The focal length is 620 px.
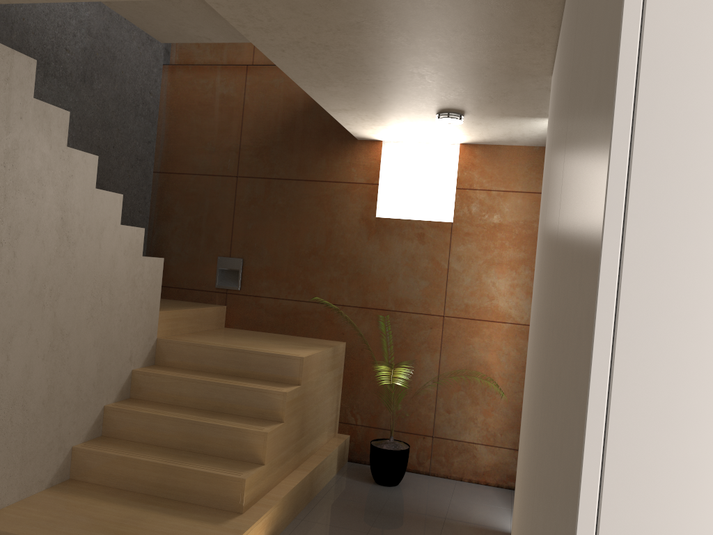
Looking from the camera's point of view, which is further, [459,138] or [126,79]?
[126,79]

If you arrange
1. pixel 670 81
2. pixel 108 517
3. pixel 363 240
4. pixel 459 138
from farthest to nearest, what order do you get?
pixel 363 240, pixel 459 138, pixel 108 517, pixel 670 81

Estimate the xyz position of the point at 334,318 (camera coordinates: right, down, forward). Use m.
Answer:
(-0.17, 0.40, 4.89)

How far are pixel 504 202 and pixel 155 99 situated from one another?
9.99 ft

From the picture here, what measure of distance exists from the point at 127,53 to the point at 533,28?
354 centimetres

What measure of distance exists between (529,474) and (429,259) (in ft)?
9.99

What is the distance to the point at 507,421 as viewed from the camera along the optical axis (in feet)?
14.9

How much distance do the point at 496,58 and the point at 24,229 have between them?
237cm

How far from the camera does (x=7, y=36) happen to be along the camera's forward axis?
12.3ft

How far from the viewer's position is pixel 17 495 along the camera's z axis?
10.1ft

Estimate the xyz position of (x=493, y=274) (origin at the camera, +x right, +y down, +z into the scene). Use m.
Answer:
(1.02, 0.05, 4.59)

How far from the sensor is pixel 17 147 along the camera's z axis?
2.88 metres

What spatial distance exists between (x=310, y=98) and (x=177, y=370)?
238 centimetres

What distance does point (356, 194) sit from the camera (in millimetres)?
4868

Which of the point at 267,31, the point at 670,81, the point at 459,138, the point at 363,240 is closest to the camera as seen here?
the point at 670,81

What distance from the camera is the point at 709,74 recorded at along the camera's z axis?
64cm

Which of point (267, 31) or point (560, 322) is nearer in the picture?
point (560, 322)

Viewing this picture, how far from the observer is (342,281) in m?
4.88

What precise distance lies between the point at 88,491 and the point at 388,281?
2.49 m

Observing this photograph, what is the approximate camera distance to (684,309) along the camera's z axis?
2.09 feet

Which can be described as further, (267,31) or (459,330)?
(459,330)

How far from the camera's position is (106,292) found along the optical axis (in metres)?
3.61

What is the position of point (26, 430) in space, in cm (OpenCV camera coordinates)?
(-165, 82, 309)
